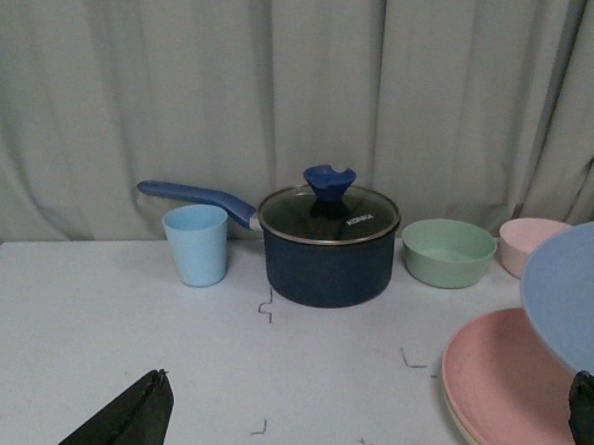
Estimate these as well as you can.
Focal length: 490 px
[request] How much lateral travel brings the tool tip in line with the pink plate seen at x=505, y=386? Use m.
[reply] Right: 0.16 m
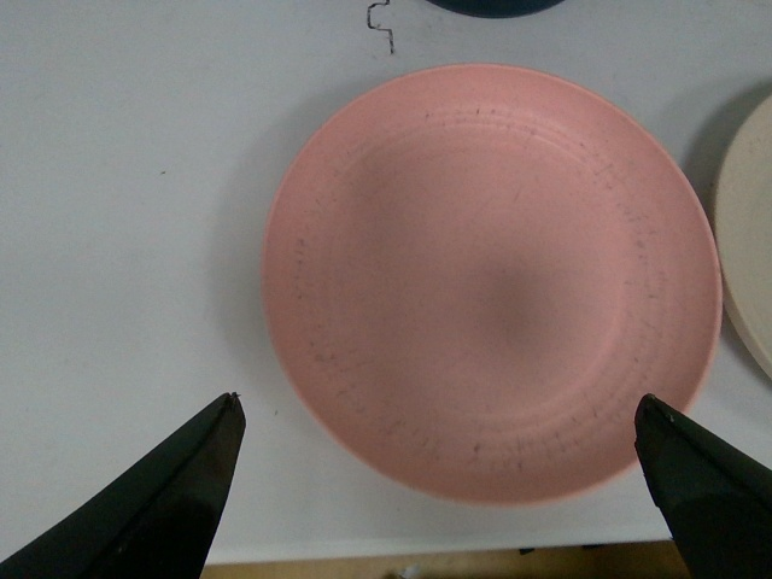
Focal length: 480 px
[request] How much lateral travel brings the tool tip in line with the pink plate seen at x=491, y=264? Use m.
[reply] Right: 0.05 m
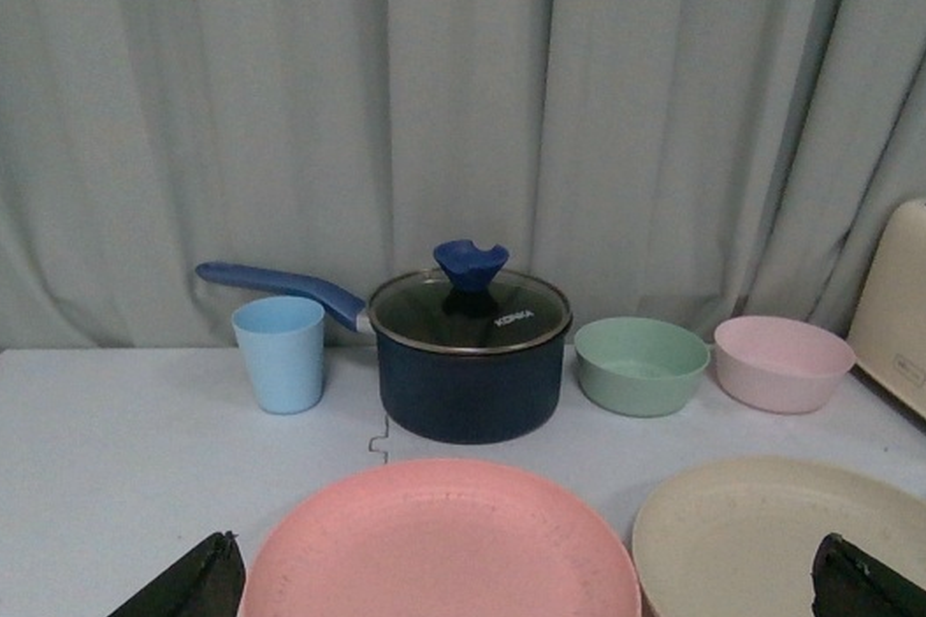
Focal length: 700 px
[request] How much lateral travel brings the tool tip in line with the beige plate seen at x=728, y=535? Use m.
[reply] Right: 0.18 m
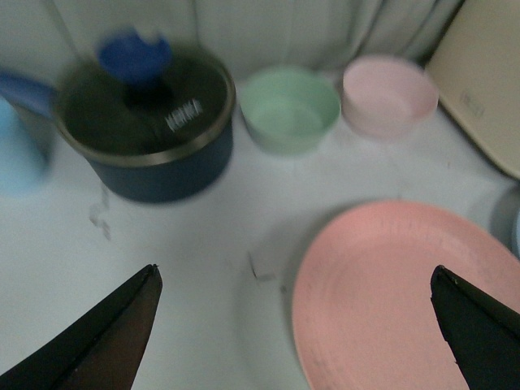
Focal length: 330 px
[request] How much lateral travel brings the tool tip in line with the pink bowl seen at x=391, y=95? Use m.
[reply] Right: 0.17 m
